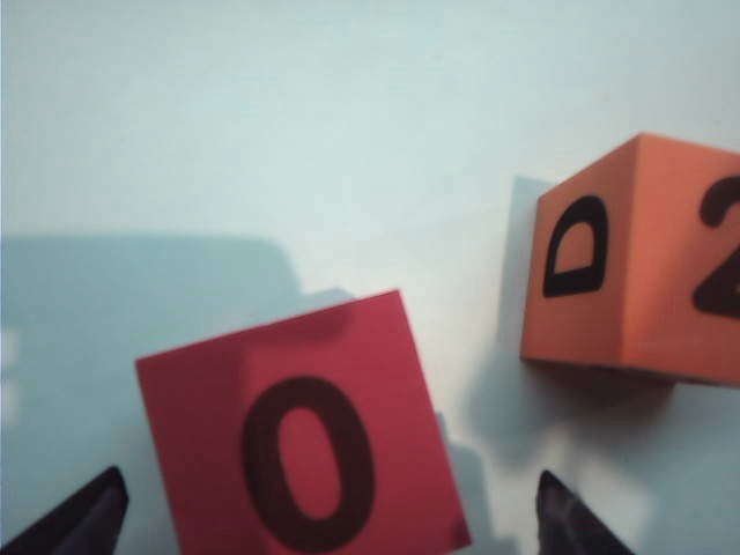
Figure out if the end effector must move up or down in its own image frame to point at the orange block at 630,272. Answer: Up.
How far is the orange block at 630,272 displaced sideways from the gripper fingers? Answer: Right: 6.2 centimeters.
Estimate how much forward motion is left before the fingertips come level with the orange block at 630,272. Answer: 3.3 centimeters.
